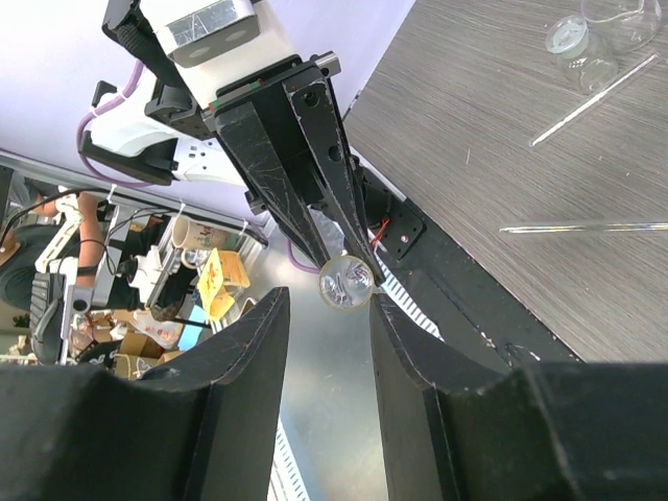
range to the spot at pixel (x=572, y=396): 0.033 meters.
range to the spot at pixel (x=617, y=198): 0.417 meters.
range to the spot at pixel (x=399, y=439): 0.082 meters.
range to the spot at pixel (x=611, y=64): 0.447 meters.
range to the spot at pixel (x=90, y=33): 0.598 meters.
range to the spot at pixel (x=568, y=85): 0.481 meters.
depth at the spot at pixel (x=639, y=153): 0.411 meters.
